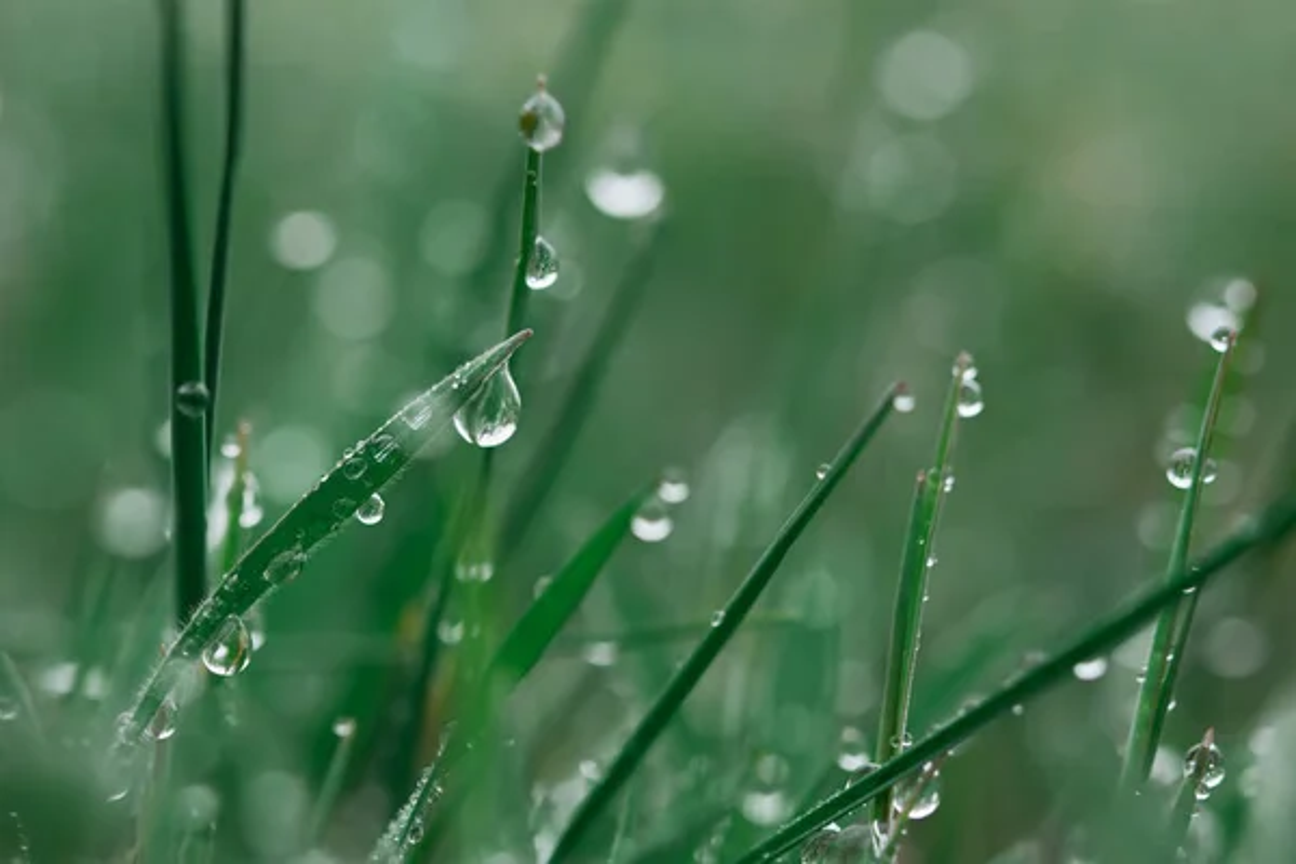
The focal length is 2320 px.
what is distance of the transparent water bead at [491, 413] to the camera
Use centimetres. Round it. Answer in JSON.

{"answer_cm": 11}

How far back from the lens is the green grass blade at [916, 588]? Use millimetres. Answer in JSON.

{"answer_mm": 109}

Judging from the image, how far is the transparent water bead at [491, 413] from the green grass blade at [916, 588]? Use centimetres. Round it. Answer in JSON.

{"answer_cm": 2}

